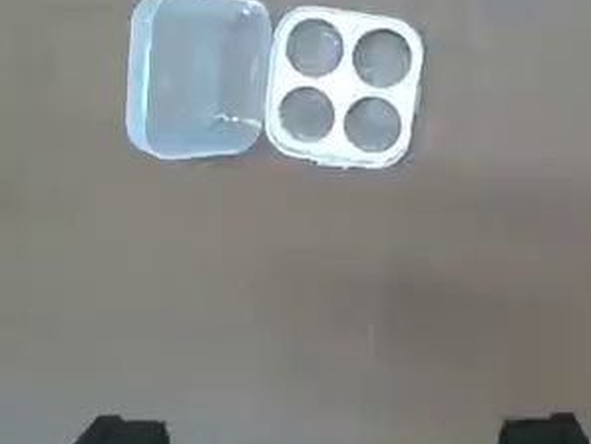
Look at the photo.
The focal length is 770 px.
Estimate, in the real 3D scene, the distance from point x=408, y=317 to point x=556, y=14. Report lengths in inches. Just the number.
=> 9.8
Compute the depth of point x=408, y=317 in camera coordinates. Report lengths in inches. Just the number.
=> 23.3
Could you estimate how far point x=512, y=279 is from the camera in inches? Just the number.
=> 22.5
